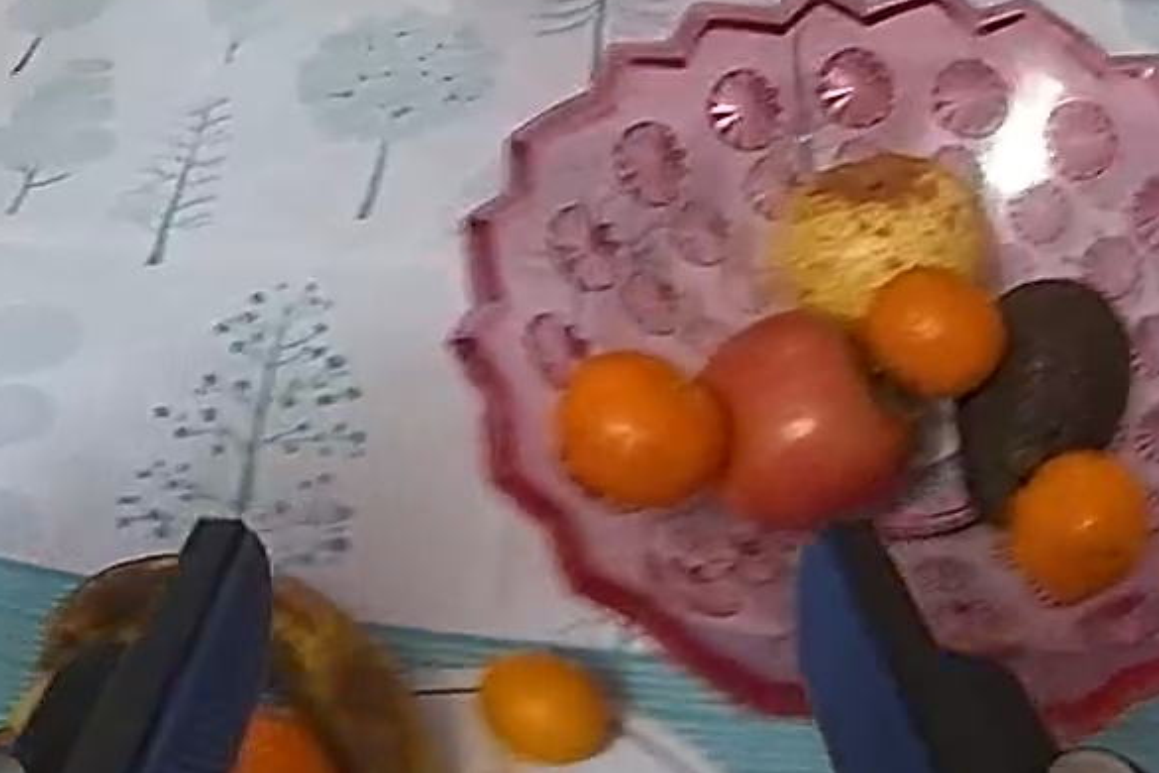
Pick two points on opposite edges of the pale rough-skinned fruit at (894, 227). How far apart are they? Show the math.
True size ~ 7.1 cm
Endpoints: (770, 272), (977, 199)
Size in the image = sqrt((977 - 770)**2 + (272 - 199)**2) = 219 px
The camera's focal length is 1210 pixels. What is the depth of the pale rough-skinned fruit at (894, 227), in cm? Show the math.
Distance = focal length * true size / size in the image = 1210 * 7.1 / 219 = 39.2 cm
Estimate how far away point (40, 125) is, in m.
0.521
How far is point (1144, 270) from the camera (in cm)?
38.0
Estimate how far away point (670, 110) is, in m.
0.418
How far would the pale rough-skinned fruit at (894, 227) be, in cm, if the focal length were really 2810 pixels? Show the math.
Distance = focal length * true size / size in the image = 2810 * 7.1 / 219 = 91.1 cm
